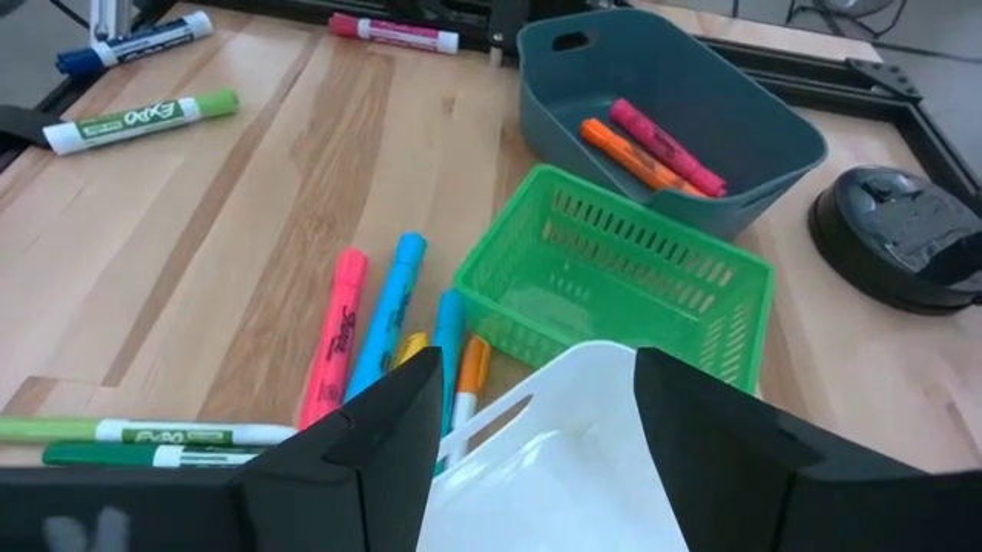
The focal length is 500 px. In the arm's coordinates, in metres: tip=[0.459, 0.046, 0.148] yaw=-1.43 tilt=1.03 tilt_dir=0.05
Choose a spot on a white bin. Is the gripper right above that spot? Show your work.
White bin: pixel (560, 462)
Going straight down, the gripper lands at: (462, 520)
Offset right in the image: about 0.048 m
Offset up in the image: about 0.028 m
Image right, in the arm's axes = (cos(yaw), sin(yaw)) = (cos(-1.43), sin(-1.43)) = (0.140, -0.990)
Image up, in the arm's axes = (-sin(yaw), cos(yaw)) = (0.990, 0.140)
Move = offset right * image right + offset up * image up = 0.048 * (0.140, -0.990) + 0.028 * (0.990, 0.140) = (0.034, -0.044) m
Target = tip + move = (0.459, 0.046) + (0.034, -0.044) = (0.493, 0.002) m
Distance to move = sqrt(0.034^2 + (-0.044)^2) = 0.056 m
Lined up (within 0.02 m)? 0.056 >= 0.02, so no
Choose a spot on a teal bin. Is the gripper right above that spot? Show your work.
Teal bin: pixel (767, 129)
Going straight down, the gripper lands at: (462, 520)
Offset right in the image: about 0.198 m
Offset up in the image: about 0.246 m
Image right, in the arm's axes = (cos(yaw), sin(yaw)) = (cos(-1.43), sin(-1.43)) = (0.140, -0.990)
Image up, in the arm's axes = (-sin(yaw), cos(yaw)) = (0.990, 0.140)
Move = offset right * image right + offset up * image up = 0.198 * (0.140, -0.990) + 0.246 * (0.990, 0.140) = (0.271, -0.162) m
Target = tip + move = (0.459, 0.046) + (0.271, -0.162) = (0.730, -0.116) m
Distance to move = sqrt(0.271^2 + (-0.162)^2) = 0.316 m
Lined up (within 0.02 m)? 0.316 >= 0.02, so no
